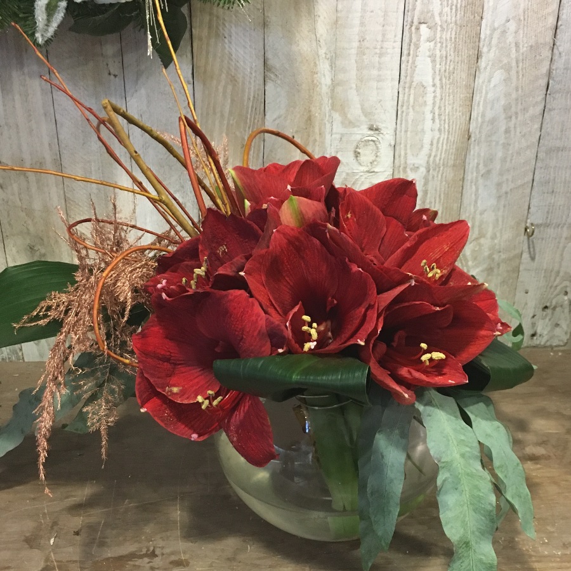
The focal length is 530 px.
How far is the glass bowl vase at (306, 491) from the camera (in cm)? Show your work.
Opposite edges: (215, 445), (436, 483)
Physical span ≈ 25.3 cm
Span in pixels = √((436 − 215)² + (483 − 445)²) = 224 px
Distance from the camera = focal length × physical span ÷ span in pixels = 530 × 25.3 ÷ 224 = 59.9 cm
